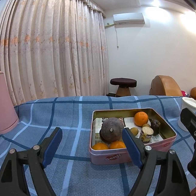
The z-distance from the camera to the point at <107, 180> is 0.11 meters.
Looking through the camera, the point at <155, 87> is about 1.41 meters away.
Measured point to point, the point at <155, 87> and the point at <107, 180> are 1.68 meters apart.
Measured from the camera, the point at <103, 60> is 2.21 meters away.
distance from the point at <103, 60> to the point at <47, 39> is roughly 1.54 meters
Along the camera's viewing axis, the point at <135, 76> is 2.31 meters out.
